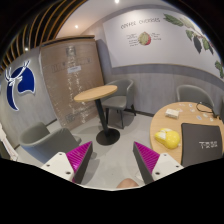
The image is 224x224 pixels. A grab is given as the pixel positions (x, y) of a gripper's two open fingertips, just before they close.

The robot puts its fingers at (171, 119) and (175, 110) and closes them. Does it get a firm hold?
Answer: Yes

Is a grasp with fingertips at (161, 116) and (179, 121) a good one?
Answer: No

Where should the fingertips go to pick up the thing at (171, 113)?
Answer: [[163, 114], [179, 118]]

